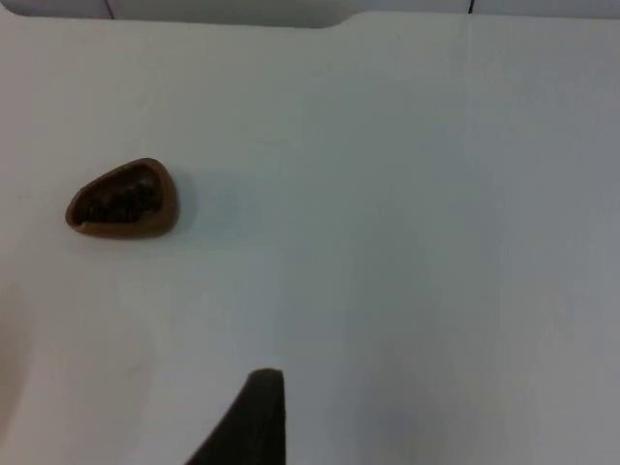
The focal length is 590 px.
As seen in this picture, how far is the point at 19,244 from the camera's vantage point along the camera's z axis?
0.53m

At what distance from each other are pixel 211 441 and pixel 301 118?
1.696 feet

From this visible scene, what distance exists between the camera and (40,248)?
0.52 metres

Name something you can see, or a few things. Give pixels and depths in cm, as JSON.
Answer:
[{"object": "cup", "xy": [122, 201], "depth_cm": 52.9}]

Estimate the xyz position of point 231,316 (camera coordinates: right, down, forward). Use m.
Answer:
(-0.064, 0.055, 0.489)

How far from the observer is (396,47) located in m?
0.62

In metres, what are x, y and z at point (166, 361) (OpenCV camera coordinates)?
(-0.114, 0.090, 0.473)

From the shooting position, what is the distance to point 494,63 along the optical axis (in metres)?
0.60

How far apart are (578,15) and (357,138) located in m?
0.28

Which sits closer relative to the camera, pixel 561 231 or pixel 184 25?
pixel 561 231

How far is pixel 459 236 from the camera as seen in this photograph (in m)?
0.52

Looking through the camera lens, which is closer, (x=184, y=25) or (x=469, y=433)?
(x=469, y=433)

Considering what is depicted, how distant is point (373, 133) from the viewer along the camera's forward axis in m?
0.57

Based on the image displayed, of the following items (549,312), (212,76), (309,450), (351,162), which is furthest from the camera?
(212,76)

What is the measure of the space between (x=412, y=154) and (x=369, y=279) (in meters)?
0.14

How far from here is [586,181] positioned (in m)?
0.54

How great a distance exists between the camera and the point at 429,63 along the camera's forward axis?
0.61m

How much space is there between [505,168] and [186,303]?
1.023 feet
